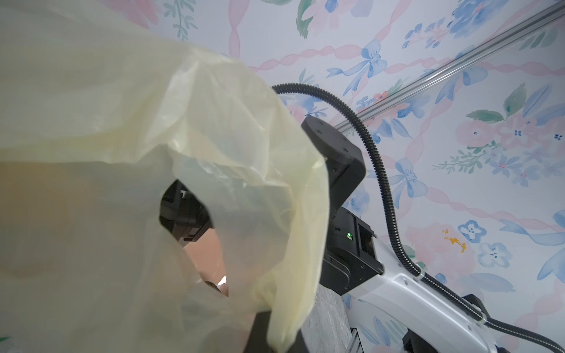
(1) Tell me the distance from the camera to the spot at (444, 328). Use a full sentence.
Solution: The range from the camera to the spot at (444, 328) is 8.8 inches.
(2) Tell me the distance from the camera to the spot at (364, 13). Use a full sentence.
Solution: The range from the camera to the spot at (364, 13) is 18.2 inches.
(3) Tell me the distance from the camera to the spot at (440, 128). Use a full sentence.
Solution: The range from the camera to the spot at (440, 128) is 28.0 inches.
(4) Tell me the distance from the camera to the spot at (436, 198). Use a full sentence.
Solution: The range from the camera to the spot at (436, 198) is 27.0 inches.
(5) Tell me the distance from the camera to the spot at (470, 122). Use a full sentence.
Solution: The range from the camera to the spot at (470, 122) is 26.3 inches.
(6) Tell me the distance from the camera to the spot at (346, 27). Use a full sentence.
Solution: The range from the camera to the spot at (346, 27) is 19.0 inches.
(7) camera to the spot at (432, 152) distance pls
Use a full sentence.
Solution: Looking through the camera, the spot at (432, 152) is about 28.1 inches away.
(8) Checking: how far is the spot at (364, 13) from the spot at (440, 128)? Use a full sentence.
Solution: The straight-line distance between the spot at (364, 13) and the spot at (440, 128) is 19.4 inches.
